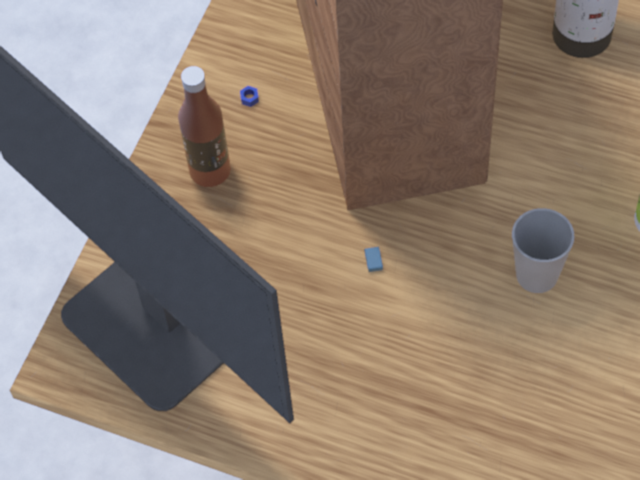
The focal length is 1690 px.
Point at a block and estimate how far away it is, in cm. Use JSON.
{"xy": [373, 259], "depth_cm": 231.8}
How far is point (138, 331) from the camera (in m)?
2.279
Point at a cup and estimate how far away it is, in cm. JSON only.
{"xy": [541, 243], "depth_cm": 229.1}
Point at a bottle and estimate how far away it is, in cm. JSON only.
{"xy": [203, 132], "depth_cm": 227.8}
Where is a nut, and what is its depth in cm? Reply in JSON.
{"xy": [249, 100], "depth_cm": 245.3}
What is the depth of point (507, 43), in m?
2.501
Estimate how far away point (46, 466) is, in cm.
317.4
